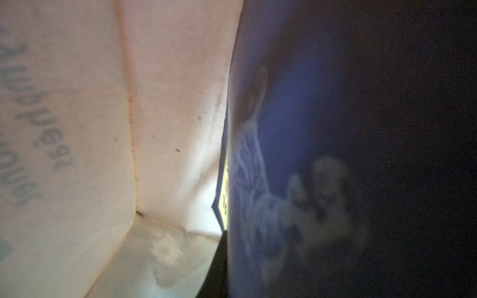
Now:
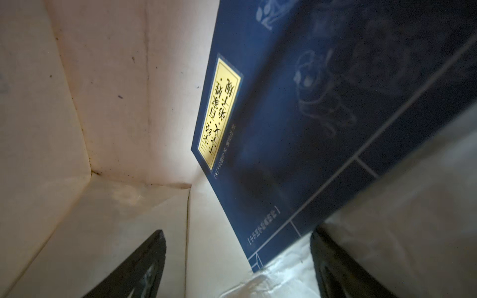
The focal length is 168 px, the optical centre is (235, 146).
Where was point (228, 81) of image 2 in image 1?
moved
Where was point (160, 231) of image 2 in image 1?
moved
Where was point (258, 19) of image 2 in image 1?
moved
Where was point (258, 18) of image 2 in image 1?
moved
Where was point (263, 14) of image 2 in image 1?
moved
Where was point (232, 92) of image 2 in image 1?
moved
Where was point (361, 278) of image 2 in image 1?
on the gripper
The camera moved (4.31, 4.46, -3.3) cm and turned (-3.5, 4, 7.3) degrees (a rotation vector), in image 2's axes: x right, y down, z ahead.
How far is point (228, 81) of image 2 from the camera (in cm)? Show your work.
Match in image 1: it moved, so can't triangulate
Depth by eye ≈ 10.7 cm
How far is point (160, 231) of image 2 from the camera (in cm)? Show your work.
Match in image 1: it moved, so can't triangulate
Depth by eye ≈ 9.3 cm
